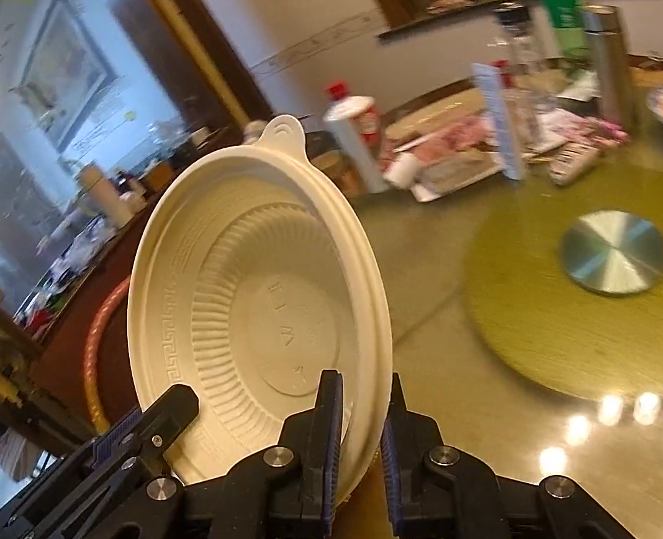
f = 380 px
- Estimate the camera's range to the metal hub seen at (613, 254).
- The metal hub seen at (613, 254) sits about 30.4 cm away.
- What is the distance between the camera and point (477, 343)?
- Its depth is about 35.3 cm.
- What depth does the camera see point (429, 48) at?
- I'd estimate 146.2 cm.
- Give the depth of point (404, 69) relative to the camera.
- 158.8 cm from the camera.
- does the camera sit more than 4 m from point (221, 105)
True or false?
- False.
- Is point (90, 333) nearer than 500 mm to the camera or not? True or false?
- False.
